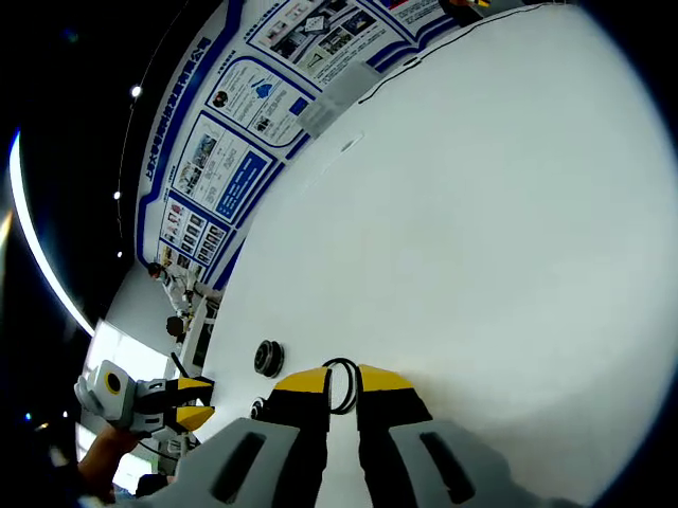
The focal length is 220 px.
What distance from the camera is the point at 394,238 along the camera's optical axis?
0.19m

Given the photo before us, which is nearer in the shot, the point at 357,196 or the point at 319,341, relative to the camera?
the point at 319,341

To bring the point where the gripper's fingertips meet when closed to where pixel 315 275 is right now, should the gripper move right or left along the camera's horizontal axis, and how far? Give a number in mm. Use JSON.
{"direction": "left", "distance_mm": 37}

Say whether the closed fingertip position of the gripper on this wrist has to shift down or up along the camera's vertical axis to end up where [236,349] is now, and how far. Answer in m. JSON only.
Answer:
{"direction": "down", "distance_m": 0.105}

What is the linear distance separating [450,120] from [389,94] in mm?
392

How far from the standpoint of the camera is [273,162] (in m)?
2.15

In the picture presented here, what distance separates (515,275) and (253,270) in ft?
1.83

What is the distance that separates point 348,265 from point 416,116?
0.830 ft

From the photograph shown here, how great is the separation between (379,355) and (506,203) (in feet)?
0.43

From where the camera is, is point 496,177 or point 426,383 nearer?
point 426,383

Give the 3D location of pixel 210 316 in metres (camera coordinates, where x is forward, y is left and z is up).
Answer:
(1.841, 1.278, -0.530)

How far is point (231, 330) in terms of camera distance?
1.514ft

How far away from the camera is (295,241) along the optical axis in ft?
1.27

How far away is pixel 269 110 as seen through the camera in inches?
67.57

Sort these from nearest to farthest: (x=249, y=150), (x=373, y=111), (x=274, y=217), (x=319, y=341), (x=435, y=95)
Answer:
(x=319, y=341) → (x=435, y=95) → (x=373, y=111) → (x=274, y=217) → (x=249, y=150)

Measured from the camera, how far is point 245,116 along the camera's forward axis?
172.3 cm

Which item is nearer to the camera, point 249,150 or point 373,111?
point 373,111

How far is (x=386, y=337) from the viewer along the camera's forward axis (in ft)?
0.47

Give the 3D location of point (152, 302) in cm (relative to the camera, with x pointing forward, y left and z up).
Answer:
(299.0, 354.9, -74.8)

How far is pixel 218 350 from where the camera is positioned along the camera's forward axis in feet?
1.60

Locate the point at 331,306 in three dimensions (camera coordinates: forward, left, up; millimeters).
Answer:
(209, 12, -42)

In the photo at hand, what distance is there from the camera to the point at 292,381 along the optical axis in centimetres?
8.3

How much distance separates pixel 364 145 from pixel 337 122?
23.32 inches

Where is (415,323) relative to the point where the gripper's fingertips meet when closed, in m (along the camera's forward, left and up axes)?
(0.005, -0.041, 0.024)

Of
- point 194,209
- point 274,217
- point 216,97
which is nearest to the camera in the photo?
point 274,217

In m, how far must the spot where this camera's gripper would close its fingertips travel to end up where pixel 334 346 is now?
0.05

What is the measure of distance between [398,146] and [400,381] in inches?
11.04
